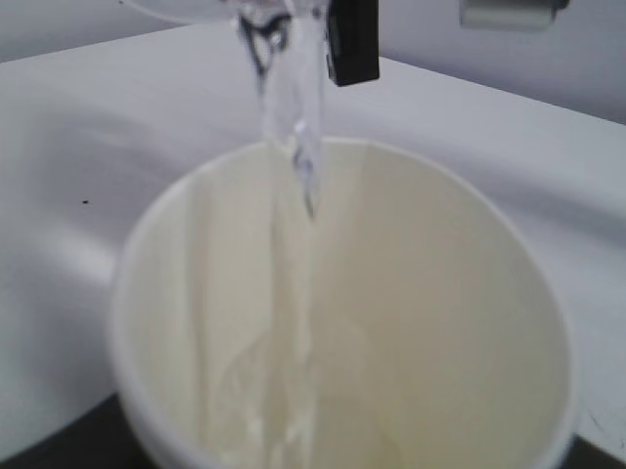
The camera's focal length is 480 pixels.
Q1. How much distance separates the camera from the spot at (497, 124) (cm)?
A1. around 44.0 centimeters

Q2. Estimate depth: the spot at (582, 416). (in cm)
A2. around 18.3 centimeters

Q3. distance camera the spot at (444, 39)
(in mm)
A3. around 548 millimeters

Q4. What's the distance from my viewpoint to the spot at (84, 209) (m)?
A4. around 0.250 meters

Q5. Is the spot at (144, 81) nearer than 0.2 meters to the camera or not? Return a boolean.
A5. false

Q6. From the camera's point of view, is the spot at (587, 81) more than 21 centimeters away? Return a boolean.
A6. true

